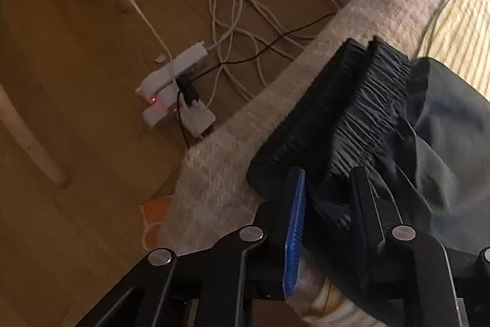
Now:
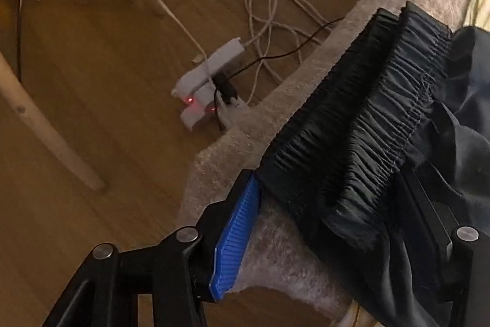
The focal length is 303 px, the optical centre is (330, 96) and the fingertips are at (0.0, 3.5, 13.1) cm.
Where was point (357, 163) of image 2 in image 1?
[338, 159]
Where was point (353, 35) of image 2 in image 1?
[325, 57]
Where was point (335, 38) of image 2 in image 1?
[307, 56]
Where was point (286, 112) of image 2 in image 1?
[268, 120]
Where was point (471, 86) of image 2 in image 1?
[426, 105]
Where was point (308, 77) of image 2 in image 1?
[286, 91]
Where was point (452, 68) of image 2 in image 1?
[412, 88]
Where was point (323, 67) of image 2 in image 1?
[299, 83]
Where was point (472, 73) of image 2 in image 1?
[428, 93]
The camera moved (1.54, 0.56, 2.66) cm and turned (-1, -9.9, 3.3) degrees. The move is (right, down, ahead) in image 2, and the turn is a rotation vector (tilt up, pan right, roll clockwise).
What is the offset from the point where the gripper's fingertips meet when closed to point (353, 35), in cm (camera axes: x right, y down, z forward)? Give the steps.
In image 1: (325, 57)
Lens distortion: small
Corrected for the turn = (325, 57) rotated by (1, 9.9, -3.3) degrees = (375, 50)
Parallax in x = 375 − 353 = 22 px
Pixels from centre = 375 − 330 = 45 px
Depth = (focal length × move right − pixels from centre × move ahead) / parallax = (303 × 1.54 − 45 × 2.66) / 22 = (466.62 − 119.7) / 22 = 346.92 / 22 = 15.8 cm
Right of the camera = (x − centre x) × depth / focal length = (353 − 330) × 15.8 / 303 = 1.2 cm
Down from the camera = (y − centre y) × depth / focal length = (35 − 96) × 15.8 / 303 = -3.2 cm
Offset = (right, down, depth) − fingertips = (1.2, -3.2, 15.8) − (0.0, 3.5, 13.1) = (1.2, -6.7, 2.7) cm
Between the fingers? no
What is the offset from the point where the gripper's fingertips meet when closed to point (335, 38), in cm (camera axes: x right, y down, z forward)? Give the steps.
In image 1: (307, 56)
Lens distortion: small
Corrected for the turn = (307, 56) rotated by (1, 9.9, -3.3) degrees = (357, 50)
Parallax in x = 357 − 335 = 22 px
Pixels from centre = 357 − 330 = 27 px
Depth = (focal length × move right − pixels from centre × move ahead) / parallax = (303 × 1.54 − 27 × 2.66) / 22 = (466.62 − 71.82) / 22 = 394.8 / 22 = 17.9 cm
Right of the camera = (x − centre x) × depth / focal length = (335 − 330) × 17.9 / 303 = 0.3 cm
Down from the camera = (y − centre y) × depth / focal length = (38 − 96) × 17.9 / 303 = -3.4 cm
Offset = (right, down, depth) − fingertips = (0.3, -3.4, 17.9) − (0.0, 3.5, 13.1) = (0.3, -6.9, 4.8) cm
Between the fingers? no
